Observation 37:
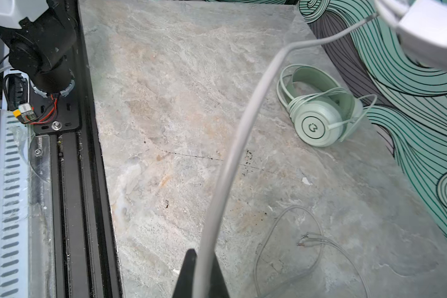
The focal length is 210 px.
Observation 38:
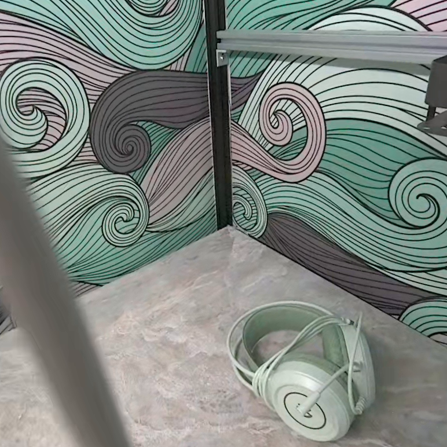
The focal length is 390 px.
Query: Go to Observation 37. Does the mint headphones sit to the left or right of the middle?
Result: right
